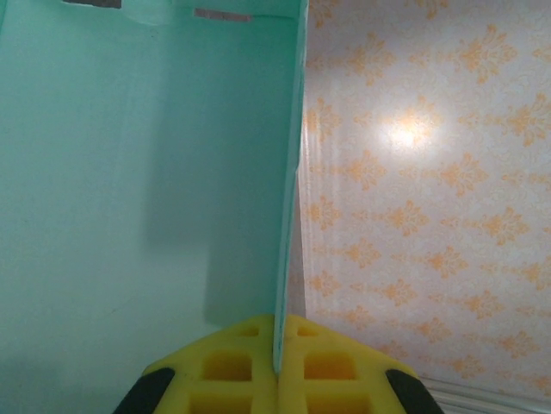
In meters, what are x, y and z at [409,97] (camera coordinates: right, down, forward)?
(0.159, -0.131, 0.409)

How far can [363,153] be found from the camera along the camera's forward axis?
459mm

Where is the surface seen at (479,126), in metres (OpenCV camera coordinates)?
(0.243, -0.094, 0.403)

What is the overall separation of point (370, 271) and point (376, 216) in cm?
10.3

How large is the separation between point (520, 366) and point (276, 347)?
2.189 feet

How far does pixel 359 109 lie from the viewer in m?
0.433

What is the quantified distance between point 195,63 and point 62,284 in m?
0.104

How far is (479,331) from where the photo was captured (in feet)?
1.780

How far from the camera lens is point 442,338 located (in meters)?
0.571

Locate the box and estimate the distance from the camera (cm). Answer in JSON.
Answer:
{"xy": [155, 172], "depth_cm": 13.5}

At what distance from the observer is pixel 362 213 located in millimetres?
504

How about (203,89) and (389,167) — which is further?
(389,167)

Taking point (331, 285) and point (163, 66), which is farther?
point (331, 285)

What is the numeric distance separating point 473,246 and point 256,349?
0.496 meters

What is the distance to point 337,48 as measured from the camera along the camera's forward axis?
406mm

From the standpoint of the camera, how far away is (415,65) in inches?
15.40

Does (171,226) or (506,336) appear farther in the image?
(506,336)

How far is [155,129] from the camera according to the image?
138 millimetres
